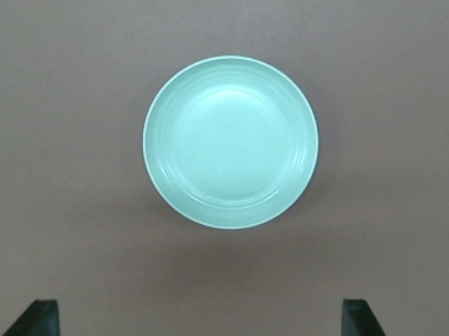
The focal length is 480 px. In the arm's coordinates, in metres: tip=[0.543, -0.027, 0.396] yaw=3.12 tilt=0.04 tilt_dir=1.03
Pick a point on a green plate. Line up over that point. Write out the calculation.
Green plate: pixel (230, 131)
Where the gripper would land: (230, 141)
Offset right in the picture ≈ 0.000 m
Offset up in the picture ≈ 0.011 m
Picture right, in the arm's axes = (cos(yaw), sin(yaw)) = (cos(3.12), sin(3.12)) = (-1.000, 0.022)
Picture up, in the arm's axes = (-sin(yaw), cos(yaw)) = (-0.022, -1.000)
Move = offset right * picture right + offset up * picture up = 0.000 * (-1.000, 0.022) + 0.011 * (-0.022, -1.000) = (0.000, -0.011) m
New position = tip + move = (0.543, -0.027) + (0.000, -0.011) = (0.543, -0.038) m
Length of the move = sqrt(0.000^2 + (-0.011)^2) = 0.011 m
Lined up to begin with (within 0.02 m)? 0.011 < 0.02, so yes
